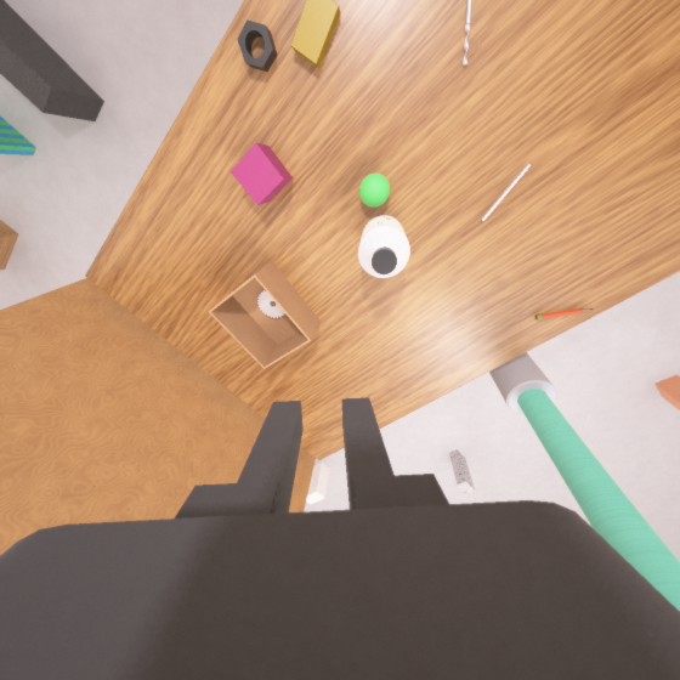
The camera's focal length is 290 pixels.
Question: Find which of the cube at <261, 174> and the gear at <268, 306> lies farther from the camera.
Answer: The gear.

Question: distance camera the ball at <374, 190>
(in cm)
Answer: 39.6 centimeters.

Question: Is point <318, 199> in excess of 20 centimeters from the lens?
Answer: Yes.

